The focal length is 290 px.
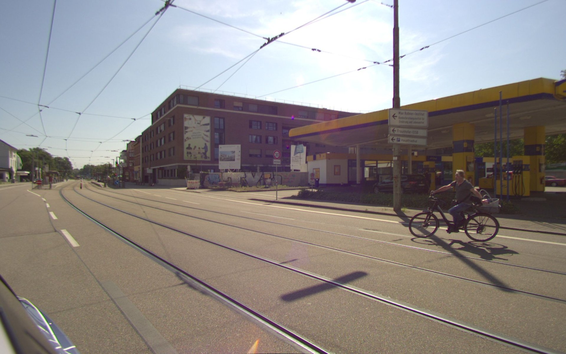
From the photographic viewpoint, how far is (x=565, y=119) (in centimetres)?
1852

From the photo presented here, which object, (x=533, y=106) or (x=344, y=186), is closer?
(x=533, y=106)

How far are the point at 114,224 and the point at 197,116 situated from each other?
48687 mm

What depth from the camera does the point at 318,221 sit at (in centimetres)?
1020

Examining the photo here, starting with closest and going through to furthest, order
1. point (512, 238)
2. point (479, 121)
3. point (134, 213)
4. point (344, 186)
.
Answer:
1. point (512, 238)
2. point (134, 213)
3. point (479, 121)
4. point (344, 186)

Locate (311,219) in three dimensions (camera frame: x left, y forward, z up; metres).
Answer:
(-1.19, 10.73, -1.55)

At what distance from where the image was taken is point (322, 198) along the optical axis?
1974 centimetres

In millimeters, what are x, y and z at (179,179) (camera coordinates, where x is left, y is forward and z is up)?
(17744, 52854, -673)

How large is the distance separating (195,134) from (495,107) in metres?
48.8

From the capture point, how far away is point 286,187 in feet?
108

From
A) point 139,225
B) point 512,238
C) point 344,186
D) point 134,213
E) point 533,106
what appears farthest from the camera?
point 344,186

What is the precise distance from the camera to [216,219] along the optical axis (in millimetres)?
10616

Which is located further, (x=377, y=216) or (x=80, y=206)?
(x=80, y=206)

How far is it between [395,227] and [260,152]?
54.1m

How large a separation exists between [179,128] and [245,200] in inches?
1439

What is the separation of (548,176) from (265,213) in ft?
71.5

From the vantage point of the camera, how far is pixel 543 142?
21.0 meters

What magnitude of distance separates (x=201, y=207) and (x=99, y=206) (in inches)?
226

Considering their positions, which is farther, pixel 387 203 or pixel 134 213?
pixel 387 203

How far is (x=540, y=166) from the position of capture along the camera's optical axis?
20.9 meters

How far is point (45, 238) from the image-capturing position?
24.3 feet

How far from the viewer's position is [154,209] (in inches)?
573

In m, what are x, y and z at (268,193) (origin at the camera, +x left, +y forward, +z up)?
(0.95, 28.73, -1.70)
